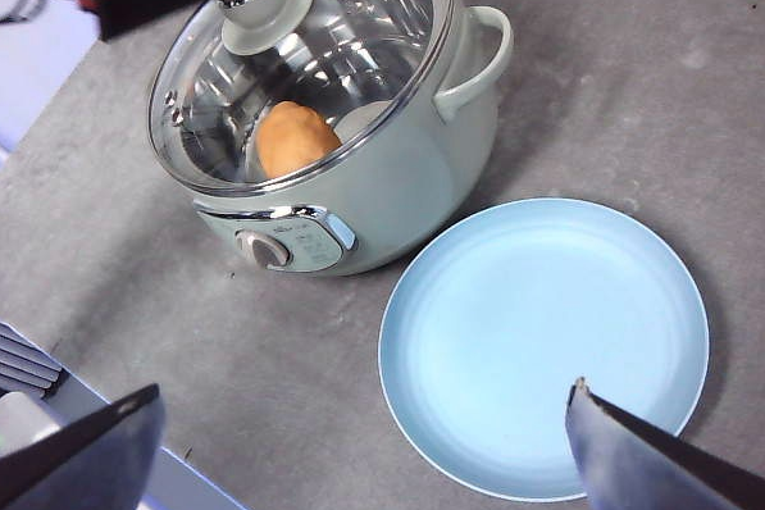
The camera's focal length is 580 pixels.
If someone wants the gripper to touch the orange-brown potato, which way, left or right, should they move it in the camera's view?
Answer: left
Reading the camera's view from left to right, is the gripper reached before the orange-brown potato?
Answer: no
